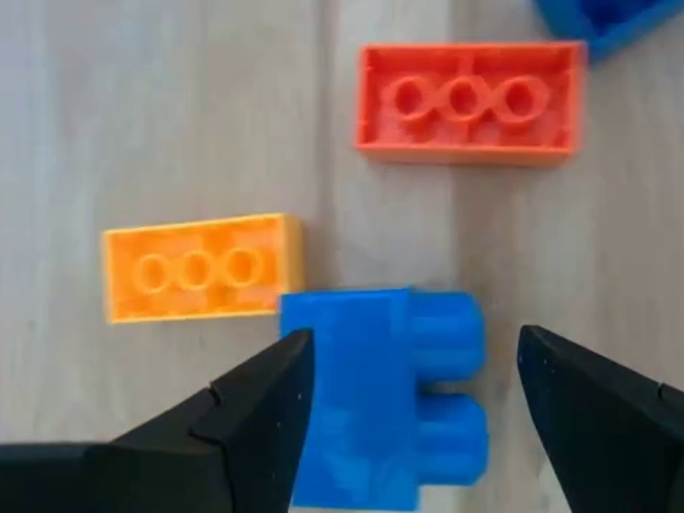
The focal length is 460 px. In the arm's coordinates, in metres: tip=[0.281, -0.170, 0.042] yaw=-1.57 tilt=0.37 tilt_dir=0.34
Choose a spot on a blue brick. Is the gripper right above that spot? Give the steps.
Blue brick: at (389, 392)
Where the gripper would land: (417, 329)
Gap right in the picture ≈ -0.008 m
Gap up in the picture ≈ -0.017 m
Picture right, in the arm's axes = (cos(yaw), sin(yaw)) = (cos(-1.57), sin(-1.57)) = (0.001, -1.000)
Picture up, in the arm's axes = (-sin(yaw), cos(yaw)) = (1.000, 0.001)
Move = gap right * picture right + gap up * picture up = -0.008 * (0.001, -1.000) + (-0.017) * (1.000, 0.001) = (-0.017, 0.008) m
Target = tip + move = (0.281, -0.170) + (-0.017, 0.008) = (0.264, -0.162) m
Length of the move = sqrt((-0.017)^2 + 0.008^2) = 0.019 m
Lined up (within 0.02 m)? 0.019 < 0.02, so yes
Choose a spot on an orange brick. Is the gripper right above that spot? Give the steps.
Orange brick: at (469, 99)
Where the gripper would land: (417, 329)
Gap right in the picture ≈ 0.016 m
Gap up in the picture ≈ 0.068 m
Picture right, in the arm's axes = (cos(yaw), sin(yaw)) = (cos(-1.57), sin(-1.57)) = (0.001, -1.000)
Picture up, in the arm's axes = (-sin(yaw), cos(yaw)) = (1.000, 0.001)
Move = gap right * picture right + gap up * picture up = 0.016 * (0.001, -1.000) + 0.068 * (1.000, 0.001) = (0.068, -0.016) m
Target = tip + move = (0.281, -0.170) + (0.068, -0.016) = (0.349, -0.186) m
Length of the move = sqrt(0.068^2 + (-0.016)^2) = 0.070 m
Lined up (within 0.02 m)? 0.070 >= 0.02, so no
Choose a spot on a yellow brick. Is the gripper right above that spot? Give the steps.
Yellow brick: at (201, 267)
Where the gripper would land: (417, 329)
Gap right in the picture ≈ -0.072 m
Gap up in the picture ≈ 0.018 m
Picture right, in the arm's axes = (cos(yaw), sin(yaw)) = (cos(-1.57), sin(-1.57)) = (0.001, -1.000)
Picture up, in the arm's axes = (-sin(yaw), cos(yaw)) = (1.000, 0.001)
Move = gap right * picture right + gap up * picture up = -0.072 * (0.001, -1.000) + 0.018 * (1.000, 0.001) = (0.018, 0.072) m
Target = tip + move = (0.281, -0.170) + (0.018, 0.072) = (0.299, -0.098) m
Length of the move = sqrt(0.018^2 + 0.072^2) = 0.074 m
Lined up (within 0.02 m)? 0.074 >= 0.02, so no
